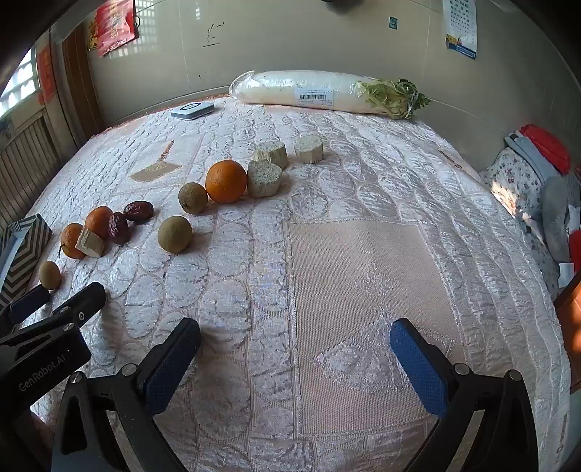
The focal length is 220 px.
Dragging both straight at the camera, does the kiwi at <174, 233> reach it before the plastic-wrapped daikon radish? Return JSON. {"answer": "yes"}
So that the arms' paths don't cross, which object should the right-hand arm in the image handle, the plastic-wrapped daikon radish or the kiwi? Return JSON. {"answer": "the plastic-wrapped daikon radish"}
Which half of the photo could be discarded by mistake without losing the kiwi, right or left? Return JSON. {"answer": "right"}
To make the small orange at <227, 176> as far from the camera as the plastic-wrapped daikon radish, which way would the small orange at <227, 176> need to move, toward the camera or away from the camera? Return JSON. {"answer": "away from the camera"}
